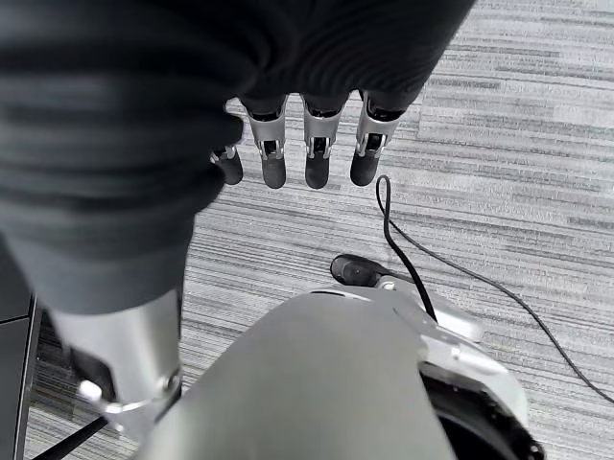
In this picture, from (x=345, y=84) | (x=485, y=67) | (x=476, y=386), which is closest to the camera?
(x=345, y=84)

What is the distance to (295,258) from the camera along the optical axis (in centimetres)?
63.3

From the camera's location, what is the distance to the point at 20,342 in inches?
18.46

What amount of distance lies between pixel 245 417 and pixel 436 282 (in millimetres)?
576

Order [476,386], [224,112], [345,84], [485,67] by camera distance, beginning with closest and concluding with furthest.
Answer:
[224,112]
[345,84]
[476,386]
[485,67]

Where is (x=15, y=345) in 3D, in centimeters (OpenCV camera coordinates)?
(-42.2, 15.4, 46.1)

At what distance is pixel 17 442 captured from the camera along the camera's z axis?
487 millimetres

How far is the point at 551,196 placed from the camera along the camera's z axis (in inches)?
21.34

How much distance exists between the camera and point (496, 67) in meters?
0.563

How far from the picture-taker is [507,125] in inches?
21.97

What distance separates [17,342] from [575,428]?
944 millimetres

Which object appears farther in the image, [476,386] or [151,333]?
[476,386]

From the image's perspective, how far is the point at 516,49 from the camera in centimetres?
55.6

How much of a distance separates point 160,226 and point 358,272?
21.77 inches

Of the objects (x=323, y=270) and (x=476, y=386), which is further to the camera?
(x=323, y=270)

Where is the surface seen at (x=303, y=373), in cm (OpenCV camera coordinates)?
(0.4, 3.9, 9.2)

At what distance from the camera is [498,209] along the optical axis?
559mm

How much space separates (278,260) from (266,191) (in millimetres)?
152

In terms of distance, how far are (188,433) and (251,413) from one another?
16mm

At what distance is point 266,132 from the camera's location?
0.147 m

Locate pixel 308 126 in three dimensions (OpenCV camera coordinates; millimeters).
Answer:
(8, -60, 152)

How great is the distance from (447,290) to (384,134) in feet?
1.685

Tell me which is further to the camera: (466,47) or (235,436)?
(466,47)
